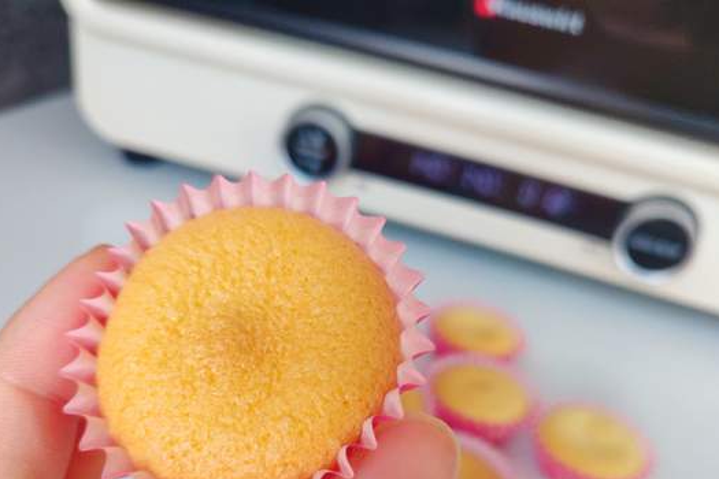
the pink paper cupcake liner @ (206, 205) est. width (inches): 2.0
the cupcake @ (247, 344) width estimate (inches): 1.7
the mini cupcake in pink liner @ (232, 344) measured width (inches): 1.9
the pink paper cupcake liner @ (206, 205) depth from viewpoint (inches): 6.9
